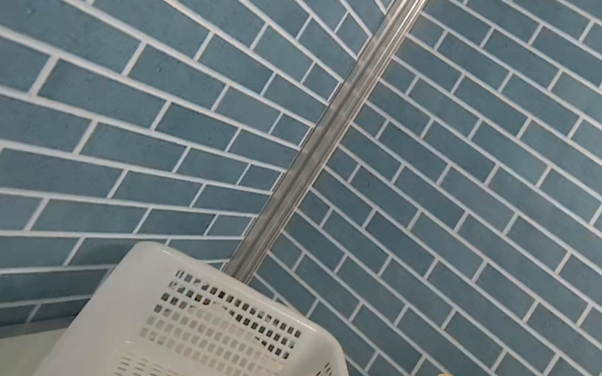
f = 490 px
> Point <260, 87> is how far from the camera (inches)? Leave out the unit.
26.3
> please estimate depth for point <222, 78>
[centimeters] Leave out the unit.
61.1
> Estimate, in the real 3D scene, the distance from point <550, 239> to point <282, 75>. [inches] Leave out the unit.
16.9
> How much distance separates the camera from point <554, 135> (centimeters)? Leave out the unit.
65.5
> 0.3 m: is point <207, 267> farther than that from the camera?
Yes.
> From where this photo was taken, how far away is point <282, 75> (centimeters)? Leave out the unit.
68.6
